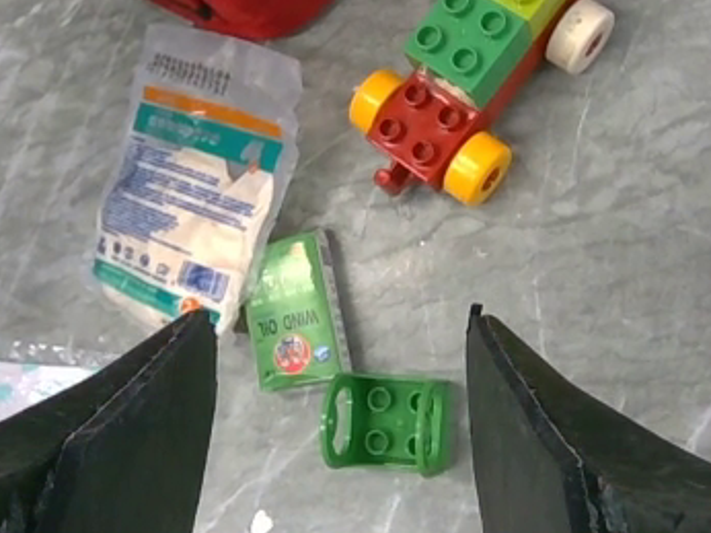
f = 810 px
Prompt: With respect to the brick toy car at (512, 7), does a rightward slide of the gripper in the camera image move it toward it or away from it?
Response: toward it

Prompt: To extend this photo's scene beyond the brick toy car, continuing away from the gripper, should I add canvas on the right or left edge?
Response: right

